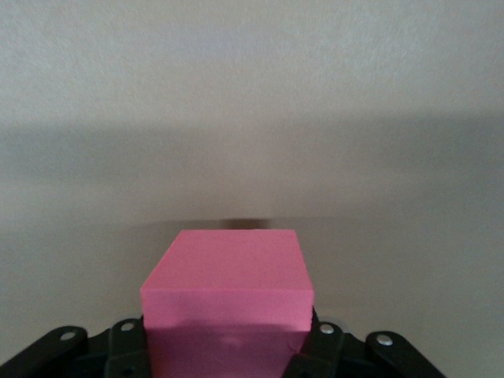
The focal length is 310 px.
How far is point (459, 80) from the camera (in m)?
0.165
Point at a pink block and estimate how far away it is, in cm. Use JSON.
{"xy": [228, 294], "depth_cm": 10.3}
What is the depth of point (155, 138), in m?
0.168
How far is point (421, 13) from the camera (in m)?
0.155
